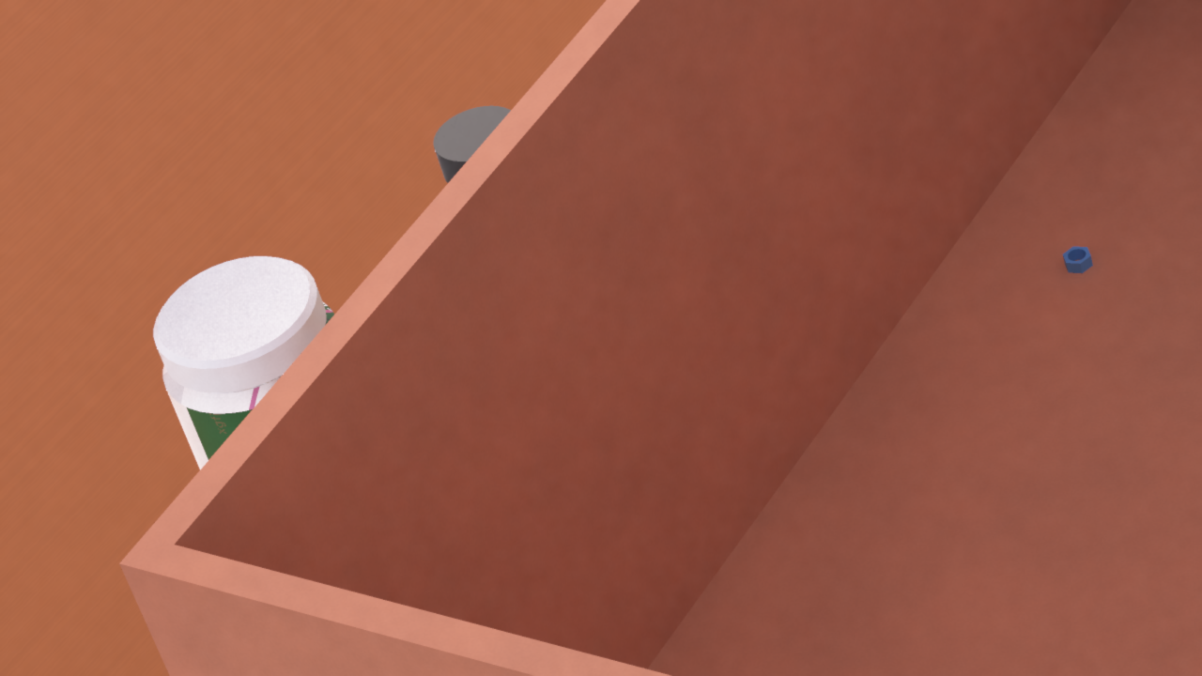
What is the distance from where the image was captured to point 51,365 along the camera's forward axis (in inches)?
69.85

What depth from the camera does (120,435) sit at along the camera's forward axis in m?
1.825

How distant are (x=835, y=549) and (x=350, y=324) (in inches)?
10.35

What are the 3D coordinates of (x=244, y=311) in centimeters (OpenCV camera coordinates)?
(-12.1, -0.9, 126.4)

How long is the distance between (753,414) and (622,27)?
0.583 feet

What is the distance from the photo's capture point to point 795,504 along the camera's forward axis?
1332 mm

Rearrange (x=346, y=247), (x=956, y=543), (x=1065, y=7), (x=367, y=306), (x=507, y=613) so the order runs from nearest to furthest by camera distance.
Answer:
(x=367, y=306)
(x=507, y=613)
(x=956, y=543)
(x=1065, y=7)
(x=346, y=247)

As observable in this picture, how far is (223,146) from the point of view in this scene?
1.841 meters

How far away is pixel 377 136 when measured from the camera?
193.7 centimetres

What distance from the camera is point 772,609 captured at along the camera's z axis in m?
1.294

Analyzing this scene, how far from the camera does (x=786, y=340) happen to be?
4.356ft

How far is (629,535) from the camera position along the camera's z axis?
1261 mm

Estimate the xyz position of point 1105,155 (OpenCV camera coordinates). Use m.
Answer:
(0.196, -0.071, 1.442)

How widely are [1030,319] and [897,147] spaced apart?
0.081 m

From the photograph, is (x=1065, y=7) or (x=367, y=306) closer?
(x=367, y=306)

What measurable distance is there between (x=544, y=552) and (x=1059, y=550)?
0.187 m

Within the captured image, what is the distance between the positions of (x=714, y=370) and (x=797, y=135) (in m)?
0.090

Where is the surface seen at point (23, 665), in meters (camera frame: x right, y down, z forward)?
(-0.280, 0.159, 1.803)

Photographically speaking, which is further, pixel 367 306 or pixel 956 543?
pixel 956 543

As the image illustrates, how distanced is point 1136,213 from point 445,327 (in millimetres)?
365

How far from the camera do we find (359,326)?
1.112 meters

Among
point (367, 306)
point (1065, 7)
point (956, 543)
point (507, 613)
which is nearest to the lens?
point (367, 306)

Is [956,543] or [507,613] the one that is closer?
[507,613]
